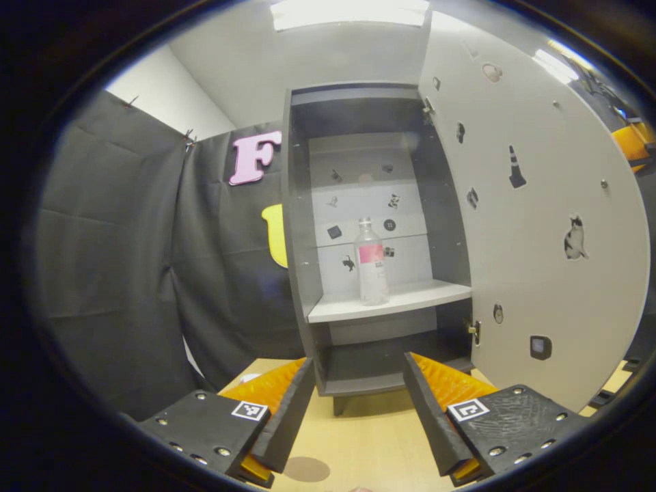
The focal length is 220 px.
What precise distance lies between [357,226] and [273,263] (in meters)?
0.128

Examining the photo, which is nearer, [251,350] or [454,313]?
[454,313]

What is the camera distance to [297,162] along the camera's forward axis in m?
0.168

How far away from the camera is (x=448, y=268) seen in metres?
0.174

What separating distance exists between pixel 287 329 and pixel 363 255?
201mm

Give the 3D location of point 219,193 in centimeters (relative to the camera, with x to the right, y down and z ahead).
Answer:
(-17.5, -9.4, 30.8)

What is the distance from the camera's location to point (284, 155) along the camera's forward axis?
138 mm

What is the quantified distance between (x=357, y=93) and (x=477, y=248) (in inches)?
6.84

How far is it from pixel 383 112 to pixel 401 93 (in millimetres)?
35

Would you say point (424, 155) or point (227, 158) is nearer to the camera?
point (424, 155)

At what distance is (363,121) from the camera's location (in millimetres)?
202

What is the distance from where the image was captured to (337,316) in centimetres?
13.3

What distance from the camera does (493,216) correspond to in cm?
9.1

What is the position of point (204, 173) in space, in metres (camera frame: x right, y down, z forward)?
(-0.216, -0.138, 0.314)

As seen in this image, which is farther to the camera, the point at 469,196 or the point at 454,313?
the point at 454,313

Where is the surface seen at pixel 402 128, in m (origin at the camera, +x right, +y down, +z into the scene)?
(0.085, -0.164, 0.218)

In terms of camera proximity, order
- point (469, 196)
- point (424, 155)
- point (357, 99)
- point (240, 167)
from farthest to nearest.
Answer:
point (240, 167) → point (424, 155) → point (357, 99) → point (469, 196)

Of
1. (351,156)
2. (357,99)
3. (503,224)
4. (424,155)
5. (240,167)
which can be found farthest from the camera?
(240,167)

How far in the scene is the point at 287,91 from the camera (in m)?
0.150

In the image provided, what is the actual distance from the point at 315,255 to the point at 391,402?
0.189m

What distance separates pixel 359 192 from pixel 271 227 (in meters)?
0.132

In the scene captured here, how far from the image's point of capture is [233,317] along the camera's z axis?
0.281 metres

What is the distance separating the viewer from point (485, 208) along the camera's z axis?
0.098 m
